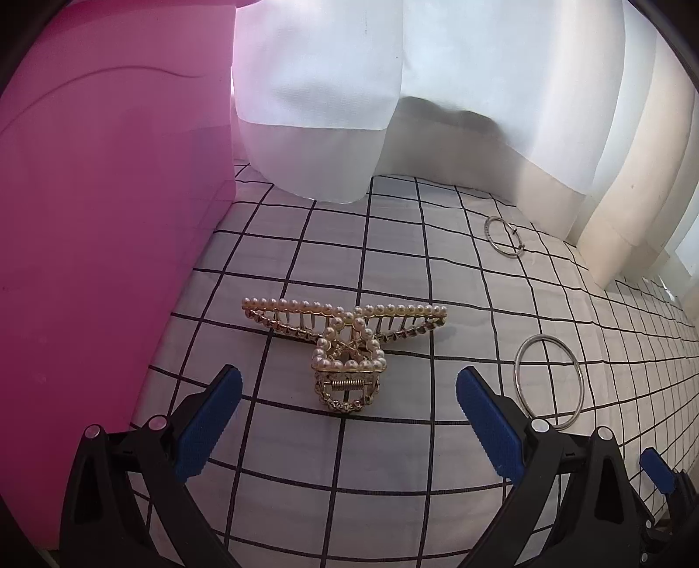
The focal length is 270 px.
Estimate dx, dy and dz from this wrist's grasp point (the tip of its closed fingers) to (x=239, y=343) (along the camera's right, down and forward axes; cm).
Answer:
(-6.3, -0.6, 1.2)

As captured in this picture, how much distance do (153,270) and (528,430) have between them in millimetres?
180

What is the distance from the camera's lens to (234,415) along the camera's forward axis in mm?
118

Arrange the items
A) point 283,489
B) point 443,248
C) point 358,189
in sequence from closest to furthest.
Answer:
point 283,489
point 443,248
point 358,189

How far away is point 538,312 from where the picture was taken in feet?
0.569

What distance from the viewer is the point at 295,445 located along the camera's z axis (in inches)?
4.46

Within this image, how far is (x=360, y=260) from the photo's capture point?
0.610 feet

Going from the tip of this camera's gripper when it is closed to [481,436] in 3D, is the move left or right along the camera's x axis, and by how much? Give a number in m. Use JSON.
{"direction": "right", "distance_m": 0.049}

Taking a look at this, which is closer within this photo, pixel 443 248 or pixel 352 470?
pixel 352 470

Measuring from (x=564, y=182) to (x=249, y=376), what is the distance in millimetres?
308

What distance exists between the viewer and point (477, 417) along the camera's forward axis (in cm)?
8.6

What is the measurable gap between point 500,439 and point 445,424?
61mm

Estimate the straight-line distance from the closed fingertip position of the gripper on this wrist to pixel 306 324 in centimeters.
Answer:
3.7

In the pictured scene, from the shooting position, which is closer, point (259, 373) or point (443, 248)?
point (259, 373)

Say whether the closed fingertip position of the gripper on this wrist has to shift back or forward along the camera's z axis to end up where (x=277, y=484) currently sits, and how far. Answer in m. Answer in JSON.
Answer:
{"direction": "back", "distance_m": 0.030}

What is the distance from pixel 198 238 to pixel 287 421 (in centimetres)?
13.5

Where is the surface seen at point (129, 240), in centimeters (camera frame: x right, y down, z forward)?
(-10.3, -2.4, 9.2)

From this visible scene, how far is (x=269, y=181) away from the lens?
0.239 metres

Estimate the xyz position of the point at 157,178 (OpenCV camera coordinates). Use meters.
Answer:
(-0.097, -0.058, 0.100)

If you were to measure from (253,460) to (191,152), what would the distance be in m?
0.172

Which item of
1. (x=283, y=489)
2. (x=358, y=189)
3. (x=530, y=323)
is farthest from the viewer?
(x=358, y=189)

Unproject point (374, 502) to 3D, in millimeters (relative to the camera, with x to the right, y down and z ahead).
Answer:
(11, 99, 99)

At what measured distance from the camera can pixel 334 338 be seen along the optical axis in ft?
0.391

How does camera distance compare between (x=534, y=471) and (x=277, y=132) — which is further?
(x=277, y=132)

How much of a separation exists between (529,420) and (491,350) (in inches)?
3.64

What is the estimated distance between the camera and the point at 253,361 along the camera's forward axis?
0.448ft

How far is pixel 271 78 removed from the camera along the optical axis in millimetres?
146
